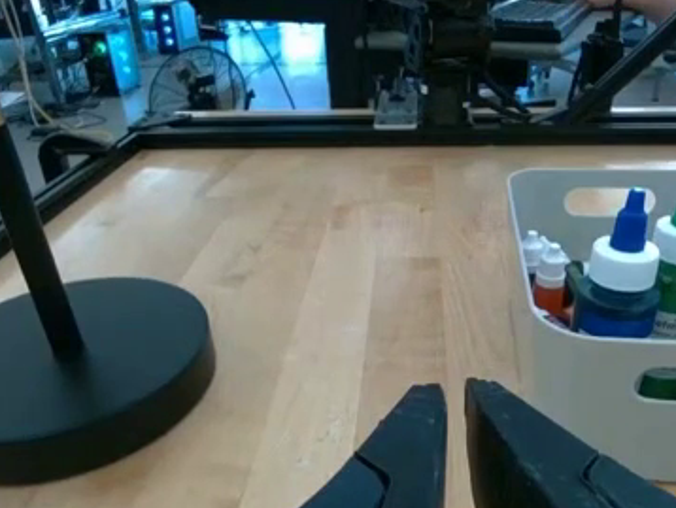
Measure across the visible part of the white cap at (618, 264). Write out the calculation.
Real size ≈ 2.6 cm
Endpoints: (590, 261), (655, 270)
Size in the image = √((655 − 590)² + (270 − 261)²) = 66 px
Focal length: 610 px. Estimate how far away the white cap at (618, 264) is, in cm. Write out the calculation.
Distance from the camera = focal length × real size / size in the image = 610 × 2.6 / 66 = 24.0 cm
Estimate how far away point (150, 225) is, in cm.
54.7
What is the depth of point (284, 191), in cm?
61.0
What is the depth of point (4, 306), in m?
0.374
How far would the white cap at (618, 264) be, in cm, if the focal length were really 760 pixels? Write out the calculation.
Distance from the camera = focal length × real size / size in the image = 760 × 2.6 / 66 = 29.9 cm
